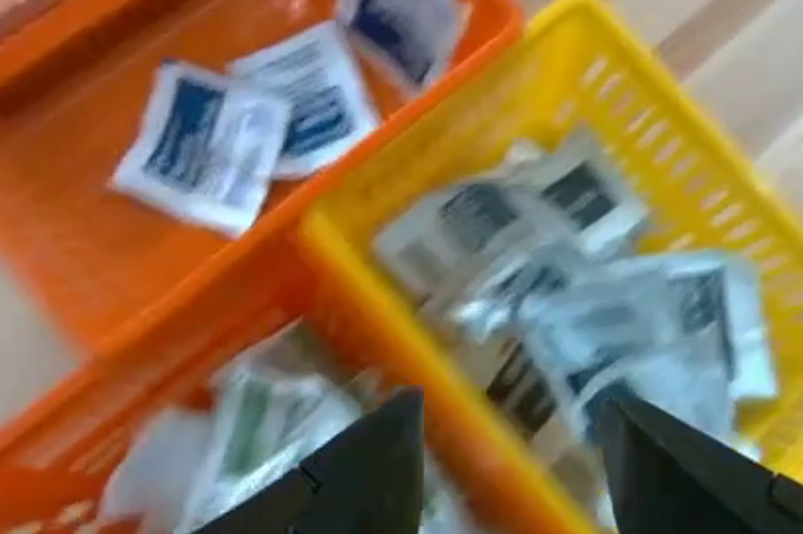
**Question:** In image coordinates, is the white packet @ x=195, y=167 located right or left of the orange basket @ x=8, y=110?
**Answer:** right

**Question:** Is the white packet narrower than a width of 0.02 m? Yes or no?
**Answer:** no

